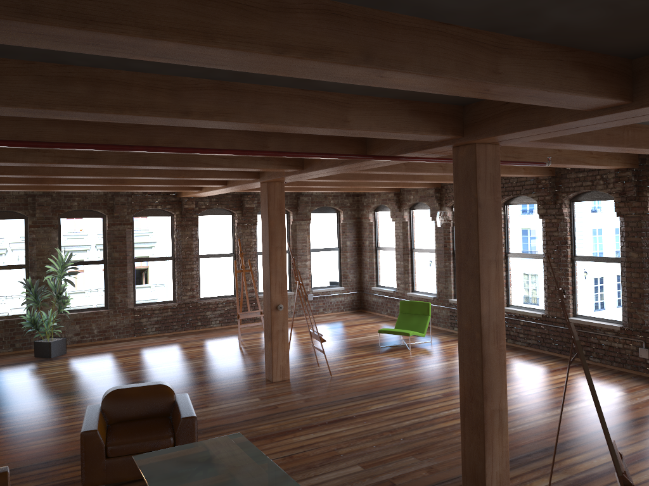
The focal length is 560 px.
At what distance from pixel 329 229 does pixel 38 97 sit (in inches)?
471

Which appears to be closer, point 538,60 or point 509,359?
point 538,60

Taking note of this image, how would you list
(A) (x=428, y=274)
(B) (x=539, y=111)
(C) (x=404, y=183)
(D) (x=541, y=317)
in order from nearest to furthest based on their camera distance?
(B) (x=539, y=111) < (D) (x=541, y=317) < (C) (x=404, y=183) < (A) (x=428, y=274)

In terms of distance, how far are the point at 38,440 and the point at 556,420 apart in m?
6.07

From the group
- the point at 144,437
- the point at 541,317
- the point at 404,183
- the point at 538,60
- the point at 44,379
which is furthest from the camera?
the point at 404,183

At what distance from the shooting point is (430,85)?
284 cm

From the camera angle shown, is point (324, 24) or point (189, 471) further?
point (189, 471)

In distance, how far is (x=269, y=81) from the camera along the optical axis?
12.3 feet

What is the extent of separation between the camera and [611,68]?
334 centimetres

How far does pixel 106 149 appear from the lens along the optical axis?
4.10 metres

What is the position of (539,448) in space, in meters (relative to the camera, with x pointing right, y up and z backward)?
(2.25, -2.43, -5.88)

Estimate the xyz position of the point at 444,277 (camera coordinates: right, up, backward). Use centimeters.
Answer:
(262, -132, -1226)

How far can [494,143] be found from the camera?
484 cm

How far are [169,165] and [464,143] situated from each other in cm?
338

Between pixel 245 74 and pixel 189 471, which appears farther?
pixel 189 471

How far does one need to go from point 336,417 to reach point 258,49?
18.8 feet

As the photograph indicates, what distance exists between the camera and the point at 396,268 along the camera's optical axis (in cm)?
1377

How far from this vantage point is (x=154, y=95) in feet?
11.4

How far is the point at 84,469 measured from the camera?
518 cm

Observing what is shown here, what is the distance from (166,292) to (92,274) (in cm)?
164

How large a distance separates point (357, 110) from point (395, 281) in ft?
33.8

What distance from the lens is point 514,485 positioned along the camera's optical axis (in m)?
5.09

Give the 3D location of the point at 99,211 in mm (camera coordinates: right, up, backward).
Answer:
(-4772, 129, -11924)
